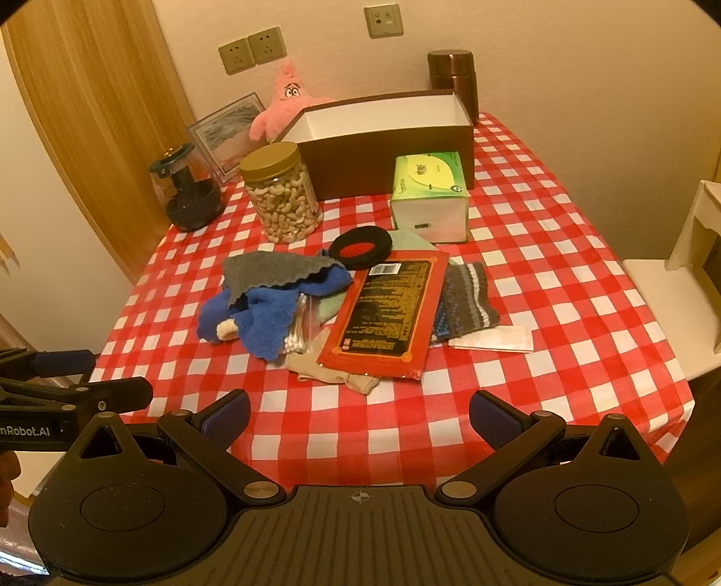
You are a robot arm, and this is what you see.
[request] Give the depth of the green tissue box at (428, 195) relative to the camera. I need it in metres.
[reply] 0.393 metres, roughly.
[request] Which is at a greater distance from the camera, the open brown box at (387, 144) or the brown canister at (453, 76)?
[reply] The brown canister, I'd say.
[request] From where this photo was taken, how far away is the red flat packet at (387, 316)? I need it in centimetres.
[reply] Looks like 34.1 centimetres.
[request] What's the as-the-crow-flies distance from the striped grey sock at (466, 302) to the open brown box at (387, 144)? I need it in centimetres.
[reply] Somewhere around 29.8 centimetres.
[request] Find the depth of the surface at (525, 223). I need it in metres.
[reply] It's 0.447 metres away.
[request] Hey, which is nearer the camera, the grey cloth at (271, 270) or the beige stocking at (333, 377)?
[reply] The beige stocking is nearer the lens.
